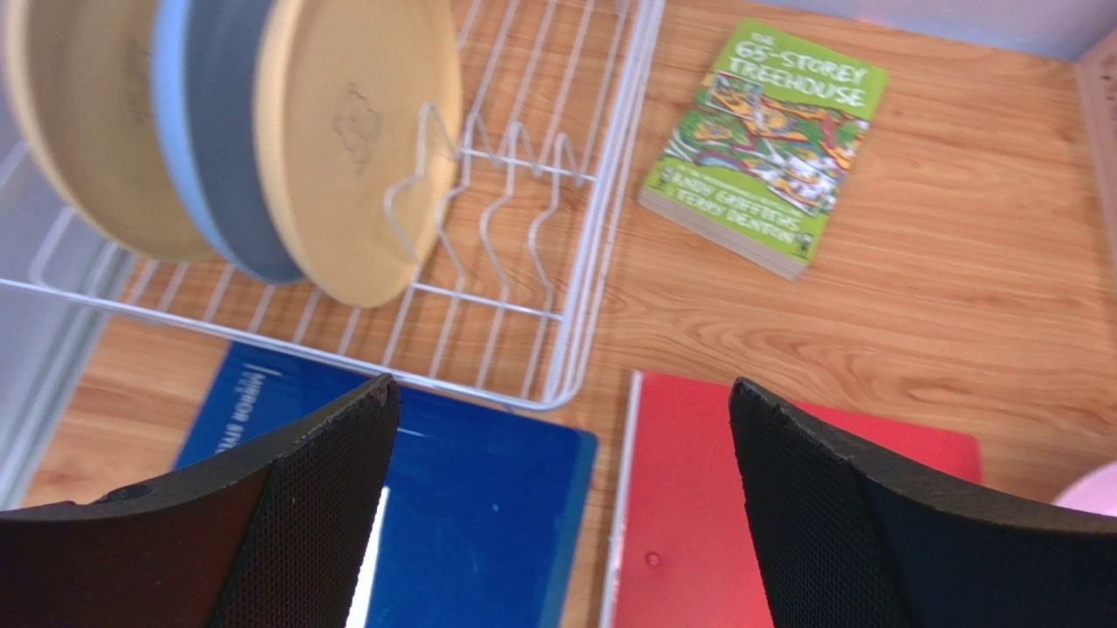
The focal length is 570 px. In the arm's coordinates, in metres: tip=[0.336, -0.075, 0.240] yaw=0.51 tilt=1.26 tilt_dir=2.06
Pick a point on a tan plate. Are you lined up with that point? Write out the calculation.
Tan plate: at (359, 55)
Going straight down, the gripper lands at: (542, 483)
Error right in the picture ≈ -0.106 m
Error up in the picture ≈ 0.202 m
Picture right, in the arm's axes = (cos(yaw), sin(yaw)) = (cos(0.51), sin(0.51)) = (0.873, 0.488)
Picture up, in the arm's axes = (-sin(yaw), cos(yaw)) = (-0.488, 0.873)
Move = error right × picture right + error up × picture up = -0.106 × (0.873, 0.488) + 0.202 × (-0.488, 0.873) = (-0.191, 0.125) m
Goal = tip + move = (0.336, -0.075) + (-0.191, 0.125) = (0.145, 0.050) m
Length of the move = √((-0.191)² + 0.125²) = 0.228 m
Lined up (within 0.02 m)? 0.228 ≥ 0.02, so no
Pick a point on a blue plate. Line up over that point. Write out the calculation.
Blue plate: at (207, 33)
Going straight down, the gripper lands at: (542, 483)
Error right in the picture ≈ -0.147 m
Error up in the picture ≈ 0.157 m
Picture right, in the arm's axes = (cos(yaw), sin(yaw)) = (cos(0.51), sin(0.51)) = (0.873, 0.488)
Picture up, in the arm's axes = (-sin(yaw), cos(yaw)) = (-0.488, 0.873)
Move = error right × picture right + error up × picture up = -0.147 × (0.873, 0.488) + 0.157 × (-0.488, 0.873) = (-0.205, 0.065) m
Goal = tip + move = (0.336, -0.075) + (-0.205, 0.065) = (0.131, -0.010) m
Length of the move = √((-0.205)² + 0.065²) = 0.215 m
Lined up before moving (within 0.02 m)? 0.215 ≥ 0.02, so no
